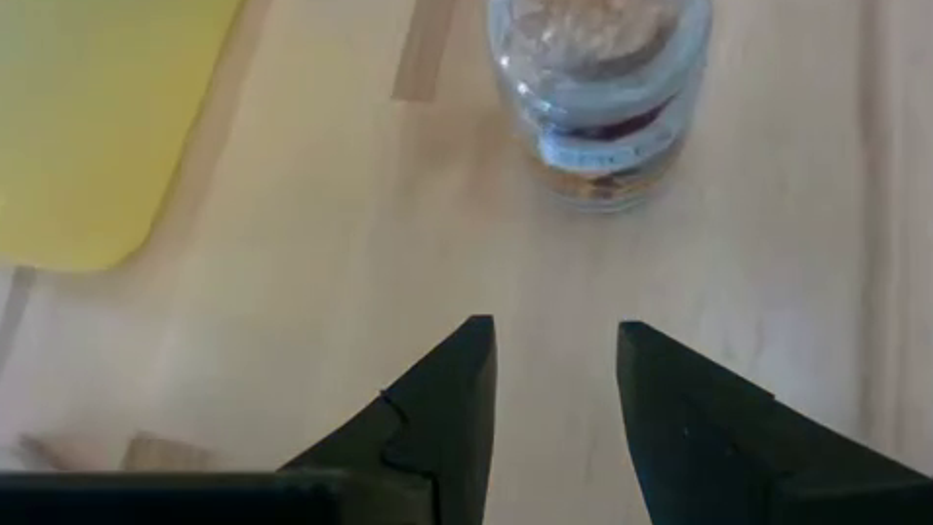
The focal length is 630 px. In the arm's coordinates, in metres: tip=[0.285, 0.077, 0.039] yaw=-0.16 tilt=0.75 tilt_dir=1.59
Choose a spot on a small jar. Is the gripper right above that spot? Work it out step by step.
Small jar: pixel (600, 0)
Spot straight below the gripper: (571, 377)
Offset right in the picture ≈ 0.011 m
Offset up in the picture ≈ 0.050 m
Picture right, in the arm's axes = (cos(yaw), sin(yaw)) = (cos(-0.16), sin(-0.16)) = (0.987, -0.159)
Picture up, in the arm's axes = (-sin(yaw), cos(yaw)) = (0.159, 0.987)
Move = offset right × picture right + offset up × picture up = 0.011 × (0.987, -0.159) + 0.050 × (0.159, 0.987) = (0.019, 0.048) m
Goal = tip + move = (0.285, 0.077) + (0.019, 0.048) = (0.304, 0.125) m
Length of the move = √(0.019² + 0.048²) = 0.052 m
Lined up (within 0.02 m)? 0.052 ≥ 0.02, so no
